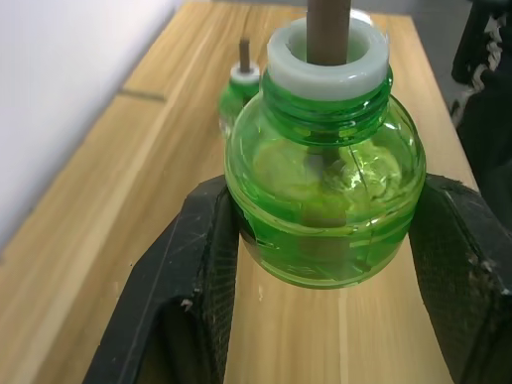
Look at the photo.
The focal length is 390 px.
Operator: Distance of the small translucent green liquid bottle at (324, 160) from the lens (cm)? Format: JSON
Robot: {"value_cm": 7.2}
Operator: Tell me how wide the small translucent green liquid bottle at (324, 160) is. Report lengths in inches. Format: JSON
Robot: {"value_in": 1.6}
